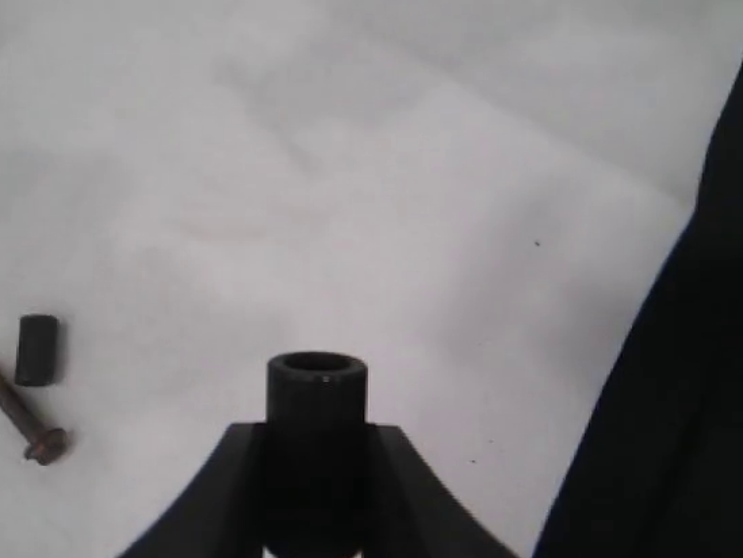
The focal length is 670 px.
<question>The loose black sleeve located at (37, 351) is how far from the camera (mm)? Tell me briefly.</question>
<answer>Its depth is about 321 mm.</answer>
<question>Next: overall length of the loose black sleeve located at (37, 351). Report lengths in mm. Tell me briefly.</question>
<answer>About 34 mm.</answer>
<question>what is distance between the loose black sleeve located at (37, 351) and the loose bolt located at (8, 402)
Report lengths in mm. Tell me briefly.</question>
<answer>They're about 27 mm apart.</answer>
